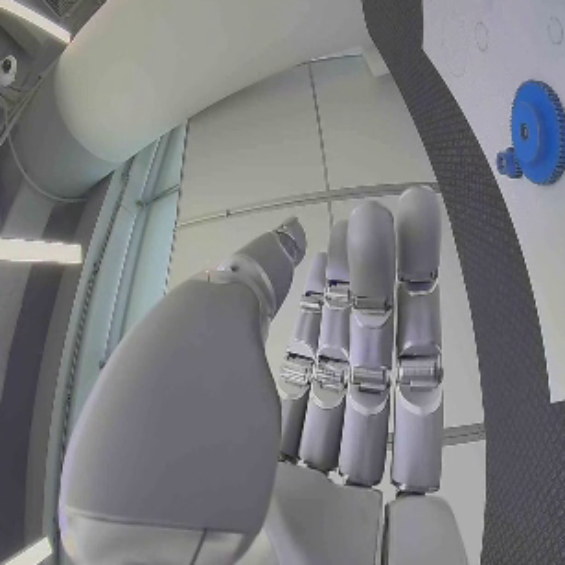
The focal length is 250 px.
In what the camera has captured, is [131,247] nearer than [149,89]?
No

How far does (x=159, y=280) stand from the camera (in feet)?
5.294

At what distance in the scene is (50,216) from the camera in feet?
4.330

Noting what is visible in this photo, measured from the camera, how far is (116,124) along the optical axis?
1191 millimetres

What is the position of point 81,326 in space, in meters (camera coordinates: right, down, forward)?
(-1.323, 0.207, 1.313)

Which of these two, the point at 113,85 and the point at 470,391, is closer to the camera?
the point at 470,391

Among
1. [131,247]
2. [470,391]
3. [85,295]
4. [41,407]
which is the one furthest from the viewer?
[131,247]

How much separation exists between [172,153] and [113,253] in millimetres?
910

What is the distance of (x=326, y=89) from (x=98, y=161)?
4.904ft

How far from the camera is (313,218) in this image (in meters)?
1.100

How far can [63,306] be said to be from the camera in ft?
3.956

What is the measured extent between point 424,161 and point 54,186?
229.2cm

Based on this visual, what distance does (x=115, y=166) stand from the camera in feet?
4.822

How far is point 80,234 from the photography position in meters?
1.459

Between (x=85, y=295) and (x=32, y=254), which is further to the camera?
(x=85, y=295)

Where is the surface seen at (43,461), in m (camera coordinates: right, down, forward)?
(-1.326, 0.776, 0.836)

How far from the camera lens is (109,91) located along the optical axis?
1020 millimetres

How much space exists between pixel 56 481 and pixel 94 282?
1100 mm

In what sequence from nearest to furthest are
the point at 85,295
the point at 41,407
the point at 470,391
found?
the point at 470,391
the point at 41,407
the point at 85,295

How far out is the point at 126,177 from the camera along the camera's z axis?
182.3 centimetres

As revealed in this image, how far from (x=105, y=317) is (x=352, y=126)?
185.4cm

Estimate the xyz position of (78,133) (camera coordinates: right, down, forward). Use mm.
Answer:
(-1201, -773, 1118)

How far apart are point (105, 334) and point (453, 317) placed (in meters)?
2.008
